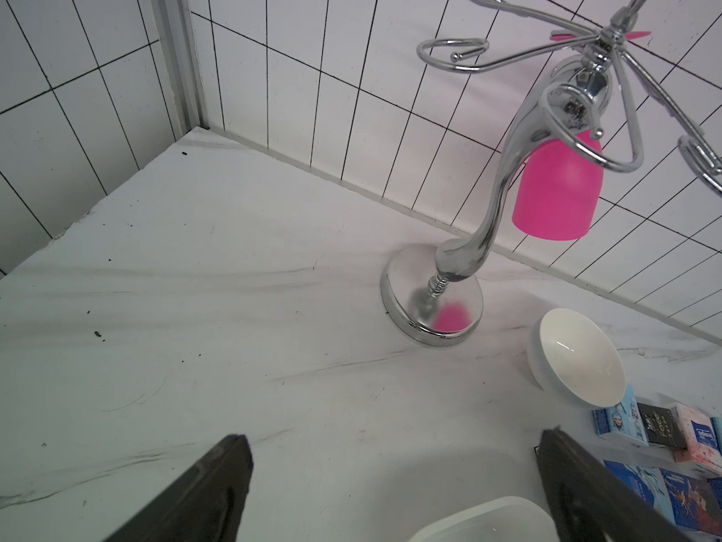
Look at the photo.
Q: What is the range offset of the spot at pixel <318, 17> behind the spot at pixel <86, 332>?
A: 3.1 in
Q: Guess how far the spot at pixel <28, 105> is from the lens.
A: 12.6 in
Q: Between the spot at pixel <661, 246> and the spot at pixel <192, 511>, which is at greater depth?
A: The spot at pixel <661, 246>
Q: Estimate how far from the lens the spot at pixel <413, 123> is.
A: 17.2 in
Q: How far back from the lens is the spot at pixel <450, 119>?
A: 16.5 in
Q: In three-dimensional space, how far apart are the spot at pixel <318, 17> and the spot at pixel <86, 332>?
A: 16.2 in
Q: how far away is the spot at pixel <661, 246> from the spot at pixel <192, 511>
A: 25.9 in
